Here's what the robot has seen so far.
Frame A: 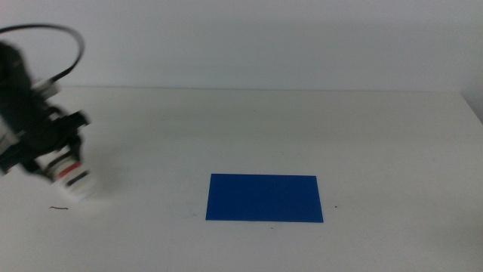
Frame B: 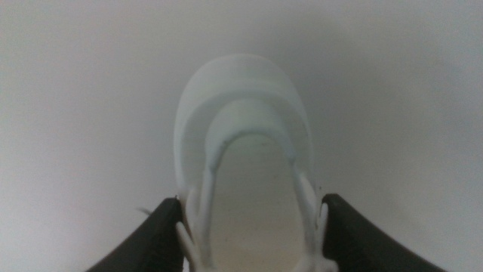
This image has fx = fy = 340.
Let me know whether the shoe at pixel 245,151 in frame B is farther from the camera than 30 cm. nope
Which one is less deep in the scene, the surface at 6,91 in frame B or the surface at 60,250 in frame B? surface at 6,91 in frame B
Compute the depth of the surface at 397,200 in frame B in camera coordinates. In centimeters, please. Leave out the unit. 17.8
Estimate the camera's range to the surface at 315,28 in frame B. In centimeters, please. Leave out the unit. 15.0
